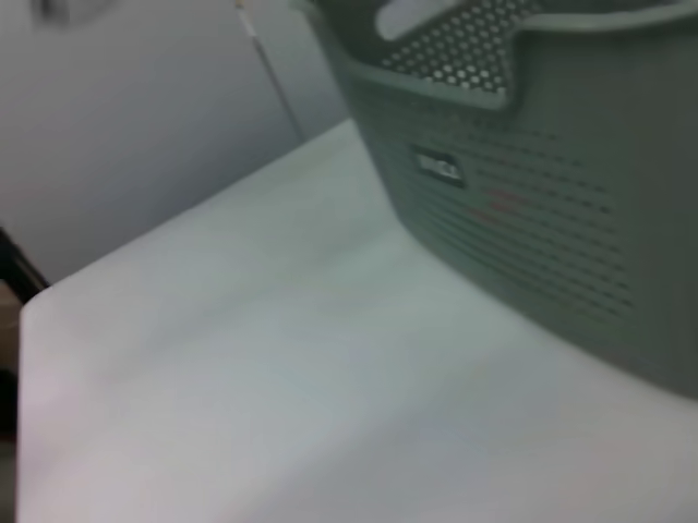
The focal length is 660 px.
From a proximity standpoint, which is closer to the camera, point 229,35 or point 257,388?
point 257,388

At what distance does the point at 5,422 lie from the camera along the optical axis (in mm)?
1444

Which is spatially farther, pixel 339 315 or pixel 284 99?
pixel 284 99

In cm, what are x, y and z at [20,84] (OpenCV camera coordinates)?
(-39.1, -21.1, 77.8)

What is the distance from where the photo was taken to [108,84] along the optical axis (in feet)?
2.644

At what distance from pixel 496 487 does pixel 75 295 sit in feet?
1.733

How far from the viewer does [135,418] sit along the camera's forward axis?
1.595 ft

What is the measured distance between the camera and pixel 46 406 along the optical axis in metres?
0.548

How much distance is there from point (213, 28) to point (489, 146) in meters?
0.607

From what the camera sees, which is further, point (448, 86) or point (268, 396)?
point (268, 396)

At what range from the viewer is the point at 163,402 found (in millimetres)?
490

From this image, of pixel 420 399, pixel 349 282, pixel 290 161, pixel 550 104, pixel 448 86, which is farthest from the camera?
pixel 290 161

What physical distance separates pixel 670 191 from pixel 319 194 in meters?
0.454

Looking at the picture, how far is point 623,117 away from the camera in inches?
9.37

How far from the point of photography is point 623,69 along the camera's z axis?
22.4 cm

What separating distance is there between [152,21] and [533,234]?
0.632m

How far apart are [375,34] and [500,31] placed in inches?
4.55

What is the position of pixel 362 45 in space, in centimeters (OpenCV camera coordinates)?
(0.5, -17.1, 51.7)

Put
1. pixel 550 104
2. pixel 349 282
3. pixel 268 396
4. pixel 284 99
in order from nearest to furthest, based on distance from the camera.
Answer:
1. pixel 550 104
2. pixel 268 396
3. pixel 349 282
4. pixel 284 99

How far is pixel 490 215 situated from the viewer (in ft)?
1.197

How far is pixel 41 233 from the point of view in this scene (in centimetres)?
86.0

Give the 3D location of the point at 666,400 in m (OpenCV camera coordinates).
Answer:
(0.153, 0.067, 0.329)

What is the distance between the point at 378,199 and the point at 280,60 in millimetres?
356
